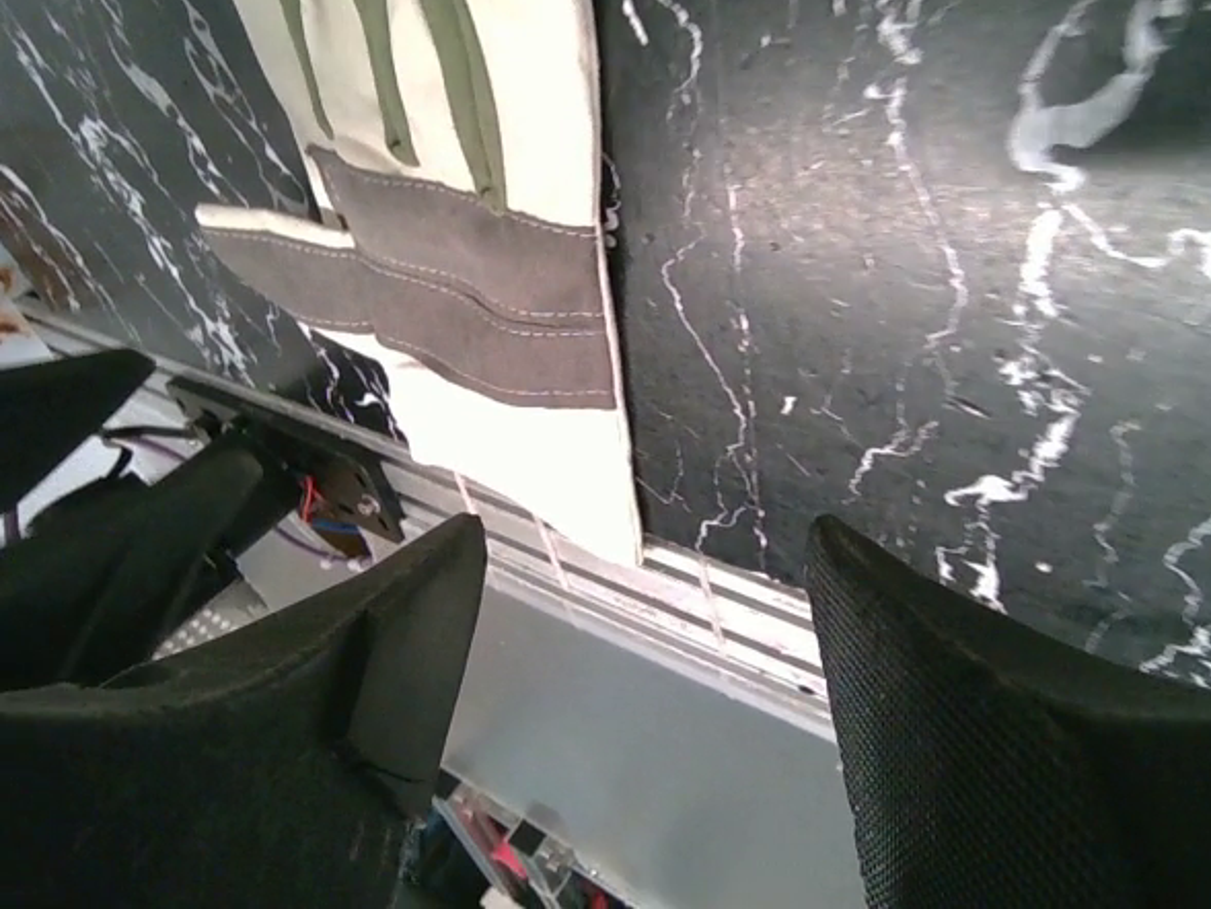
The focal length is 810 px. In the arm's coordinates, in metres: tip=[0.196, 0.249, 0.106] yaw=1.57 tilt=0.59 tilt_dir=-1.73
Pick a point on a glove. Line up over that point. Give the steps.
Glove: at (432, 64)
Going straight down, the gripper lands at: (857, 285)
Error right in the picture: about -0.125 m
Error up in the picture: about 0.035 m
Picture right, in the arm's axes = (cos(yaw), sin(yaw)) = (cos(1.57), sin(1.57)) = (0.001, 1.000)
Picture up, in the arm's axes = (-sin(yaw), cos(yaw)) = (-1.000, 0.001)
Move = error right * picture right + error up * picture up = -0.125 * (0.001, 1.000) + 0.035 * (-1.000, 0.001) = (-0.035, -0.125) m
New position = tip + move = (0.196, 0.249) + (-0.035, -0.125) = (0.161, 0.124) m
Distance to move = sqrt((-0.035)^2 + (-0.125)^2) = 0.130 m
Lined up to begin with (within 0.02 m)? 0.130 >= 0.02, so no
